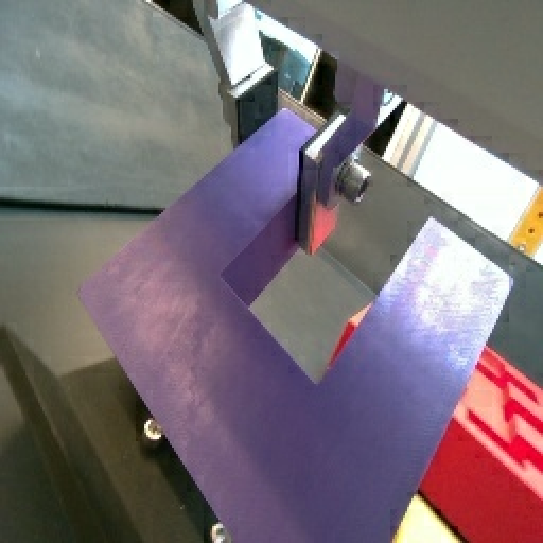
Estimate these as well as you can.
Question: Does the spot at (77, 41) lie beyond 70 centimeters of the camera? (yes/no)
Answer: no

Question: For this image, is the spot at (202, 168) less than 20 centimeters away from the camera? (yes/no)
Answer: no

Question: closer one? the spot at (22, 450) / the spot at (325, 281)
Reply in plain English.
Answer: That would be the spot at (22, 450).

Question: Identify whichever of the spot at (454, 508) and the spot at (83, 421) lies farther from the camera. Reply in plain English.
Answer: The spot at (454, 508) is further away.

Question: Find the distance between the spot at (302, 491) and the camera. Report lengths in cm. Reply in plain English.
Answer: About 10.8 centimeters from the camera.

